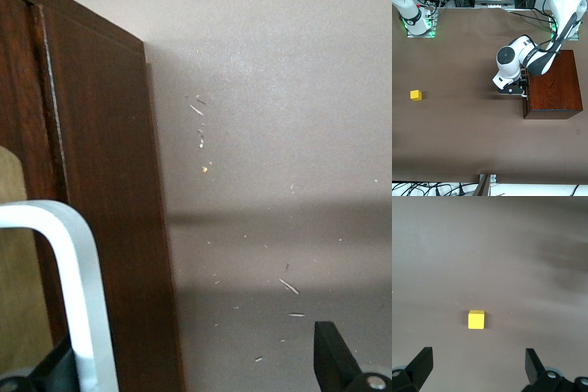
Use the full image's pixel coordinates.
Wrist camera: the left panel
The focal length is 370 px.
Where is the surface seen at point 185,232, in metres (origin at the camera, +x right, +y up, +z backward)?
(-0.008, -0.027, -0.278)

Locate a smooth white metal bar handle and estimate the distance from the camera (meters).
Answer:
(78,307), 0.124 meters

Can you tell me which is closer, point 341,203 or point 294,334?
point 341,203

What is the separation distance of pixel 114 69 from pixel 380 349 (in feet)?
0.842

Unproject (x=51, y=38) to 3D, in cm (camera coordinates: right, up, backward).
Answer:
(-6.2, 6.8, -16.4)

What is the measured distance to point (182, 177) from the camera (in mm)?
271

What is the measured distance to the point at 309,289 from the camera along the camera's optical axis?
0.258 m

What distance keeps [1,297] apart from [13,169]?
4.5 cm

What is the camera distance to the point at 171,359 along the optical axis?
272 millimetres

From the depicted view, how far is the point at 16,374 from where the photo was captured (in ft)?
0.437

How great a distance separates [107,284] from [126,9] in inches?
7.48

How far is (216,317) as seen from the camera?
28.2 centimetres

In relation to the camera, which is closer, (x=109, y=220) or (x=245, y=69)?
(x=109, y=220)

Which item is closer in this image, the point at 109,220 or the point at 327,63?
the point at 109,220

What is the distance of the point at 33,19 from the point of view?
158mm

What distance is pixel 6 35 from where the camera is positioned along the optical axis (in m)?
0.144

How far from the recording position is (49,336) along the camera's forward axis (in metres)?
0.152
